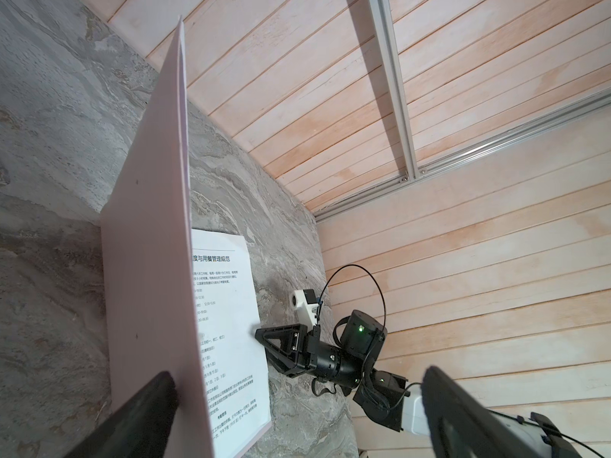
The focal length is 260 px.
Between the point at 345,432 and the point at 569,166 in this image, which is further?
the point at 569,166

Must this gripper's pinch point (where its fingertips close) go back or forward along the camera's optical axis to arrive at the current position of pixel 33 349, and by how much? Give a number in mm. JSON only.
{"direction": "forward", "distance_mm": 111}

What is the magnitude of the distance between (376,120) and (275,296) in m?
0.51

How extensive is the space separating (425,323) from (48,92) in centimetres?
91.9

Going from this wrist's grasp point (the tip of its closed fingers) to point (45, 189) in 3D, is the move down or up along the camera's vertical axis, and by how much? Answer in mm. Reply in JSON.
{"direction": "up", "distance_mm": 90}

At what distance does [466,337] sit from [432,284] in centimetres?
15.9

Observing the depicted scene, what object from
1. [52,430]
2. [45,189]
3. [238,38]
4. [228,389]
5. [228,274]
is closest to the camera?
[52,430]

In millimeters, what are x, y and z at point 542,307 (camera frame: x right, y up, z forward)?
(616, -191, 680)

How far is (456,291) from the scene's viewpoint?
77.6 cm

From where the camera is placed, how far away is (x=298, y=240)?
2.514ft

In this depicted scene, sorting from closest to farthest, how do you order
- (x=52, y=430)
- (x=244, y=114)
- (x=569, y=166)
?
(x=52, y=430), (x=244, y=114), (x=569, y=166)

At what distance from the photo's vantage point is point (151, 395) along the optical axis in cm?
7.8

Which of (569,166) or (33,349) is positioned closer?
(33,349)

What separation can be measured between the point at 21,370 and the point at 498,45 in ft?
2.95

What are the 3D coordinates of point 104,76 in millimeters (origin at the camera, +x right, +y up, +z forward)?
(-279, 197, 352)

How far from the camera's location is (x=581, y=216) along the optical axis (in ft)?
2.31

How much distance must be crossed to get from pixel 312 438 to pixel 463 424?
569mm

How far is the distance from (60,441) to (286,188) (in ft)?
2.42

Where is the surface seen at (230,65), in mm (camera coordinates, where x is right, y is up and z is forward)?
(-149, 301, 510)

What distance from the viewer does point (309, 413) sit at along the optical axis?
53.5 centimetres

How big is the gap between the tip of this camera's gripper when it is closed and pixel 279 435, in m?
0.44

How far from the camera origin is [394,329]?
32.08 inches

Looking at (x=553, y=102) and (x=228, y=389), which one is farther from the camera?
(x=553, y=102)

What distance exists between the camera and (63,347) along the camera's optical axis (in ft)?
0.72

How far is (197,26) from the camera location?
44.6 centimetres

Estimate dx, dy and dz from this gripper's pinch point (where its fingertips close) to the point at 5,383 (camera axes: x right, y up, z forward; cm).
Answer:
(-22.5, -5.7, 9.2)

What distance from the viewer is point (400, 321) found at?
2.674ft
